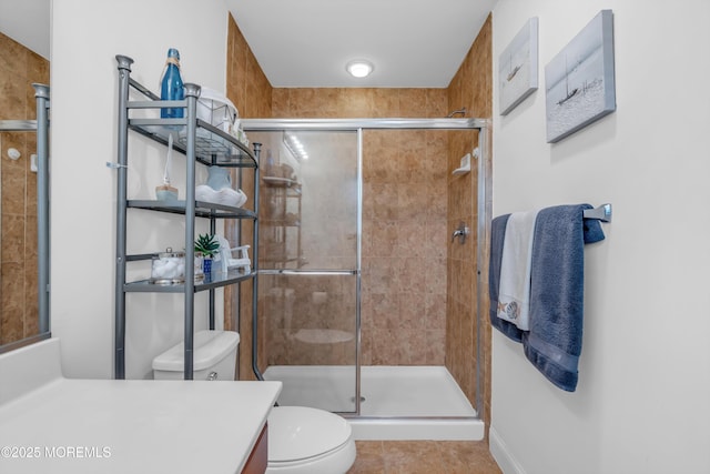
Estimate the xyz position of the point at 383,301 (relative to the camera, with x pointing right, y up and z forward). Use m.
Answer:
(0.24, -0.55, 3.07)

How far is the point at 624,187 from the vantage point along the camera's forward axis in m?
1.01

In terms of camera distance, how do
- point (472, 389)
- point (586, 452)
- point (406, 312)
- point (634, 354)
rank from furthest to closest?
point (406, 312), point (472, 389), point (586, 452), point (634, 354)

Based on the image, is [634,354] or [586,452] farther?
[586,452]

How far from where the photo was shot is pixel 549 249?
122cm

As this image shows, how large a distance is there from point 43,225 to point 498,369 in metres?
2.00

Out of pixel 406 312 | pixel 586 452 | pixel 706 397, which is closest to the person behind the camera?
pixel 706 397

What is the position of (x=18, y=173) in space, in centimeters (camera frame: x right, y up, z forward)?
(-81, 15, 87)

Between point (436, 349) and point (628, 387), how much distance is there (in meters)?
2.12

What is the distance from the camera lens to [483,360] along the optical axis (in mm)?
2119

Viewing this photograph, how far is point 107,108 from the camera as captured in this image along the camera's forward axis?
113cm

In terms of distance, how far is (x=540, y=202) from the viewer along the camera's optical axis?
1.47 meters

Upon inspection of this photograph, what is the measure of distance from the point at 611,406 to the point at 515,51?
1.47 metres

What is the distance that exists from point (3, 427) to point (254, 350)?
1462 millimetres

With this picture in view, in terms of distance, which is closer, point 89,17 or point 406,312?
point 89,17

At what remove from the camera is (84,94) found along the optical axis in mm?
1053

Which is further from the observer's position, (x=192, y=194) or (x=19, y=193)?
(x=192, y=194)

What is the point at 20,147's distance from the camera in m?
0.87

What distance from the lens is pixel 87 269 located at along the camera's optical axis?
1077 mm

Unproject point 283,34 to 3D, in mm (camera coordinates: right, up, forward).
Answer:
(-459, 1295, 2299)

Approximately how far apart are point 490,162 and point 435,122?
0.40 m

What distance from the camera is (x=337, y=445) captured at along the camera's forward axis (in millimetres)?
1335

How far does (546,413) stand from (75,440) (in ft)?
4.96
